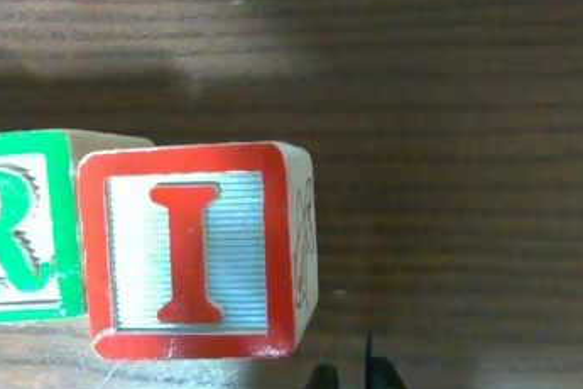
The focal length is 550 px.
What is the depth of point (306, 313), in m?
0.088
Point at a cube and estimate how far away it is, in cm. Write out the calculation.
Location: (198, 224)
Opposite edges: (193, 146), (204, 357)
Apparent span = √((204 - 193)² + (357 - 146)²) = 211 px
Actual span ≈ 2.9 cm
Depth = focal length × actual span / apparent span = 550 × 2.9 / 211 = 7.6 cm
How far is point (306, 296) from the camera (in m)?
0.089
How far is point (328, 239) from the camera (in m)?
0.105
